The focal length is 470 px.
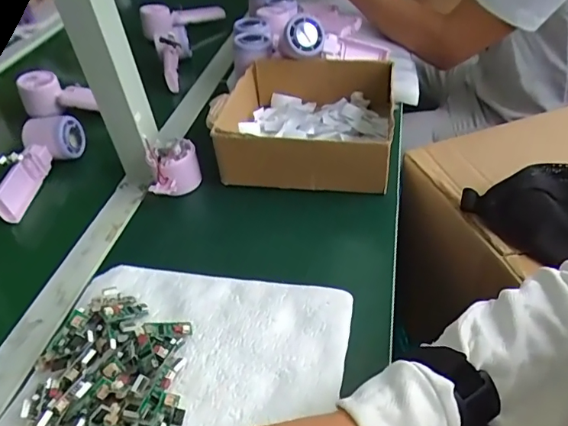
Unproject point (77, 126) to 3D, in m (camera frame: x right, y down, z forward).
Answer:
(-0.269, -0.114, 0.644)

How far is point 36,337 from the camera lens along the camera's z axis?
0.433 metres

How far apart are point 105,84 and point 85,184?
0.185 meters

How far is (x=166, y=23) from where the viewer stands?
0.899 meters

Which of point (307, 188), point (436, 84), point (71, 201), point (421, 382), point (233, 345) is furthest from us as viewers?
point (436, 84)

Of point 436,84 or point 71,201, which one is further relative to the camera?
point 436,84

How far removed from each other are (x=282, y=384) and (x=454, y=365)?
142 mm

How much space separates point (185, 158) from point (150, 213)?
0.246ft

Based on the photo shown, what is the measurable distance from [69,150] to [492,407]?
0.567 meters

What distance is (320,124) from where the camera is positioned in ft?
2.000

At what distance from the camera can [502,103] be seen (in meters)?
0.868

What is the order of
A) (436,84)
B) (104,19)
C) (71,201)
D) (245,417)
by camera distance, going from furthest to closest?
(436,84) > (71,201) > (104,19) > (245,417)

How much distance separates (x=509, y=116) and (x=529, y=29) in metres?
0.194

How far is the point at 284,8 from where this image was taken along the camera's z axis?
0.764 m

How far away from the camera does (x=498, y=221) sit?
1.523 feet

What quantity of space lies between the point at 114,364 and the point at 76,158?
0.356m

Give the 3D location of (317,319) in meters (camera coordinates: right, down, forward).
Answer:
(0.030, 0.092, 0.408)

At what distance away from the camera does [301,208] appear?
1.741 feet

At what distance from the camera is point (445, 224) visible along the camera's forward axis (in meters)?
0.538

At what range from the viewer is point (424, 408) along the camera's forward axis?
0.862ft

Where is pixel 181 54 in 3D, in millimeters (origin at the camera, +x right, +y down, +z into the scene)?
(-172, -267, 815)

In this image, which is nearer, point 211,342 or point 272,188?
point 211,342

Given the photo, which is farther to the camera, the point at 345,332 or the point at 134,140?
the point at 134,140
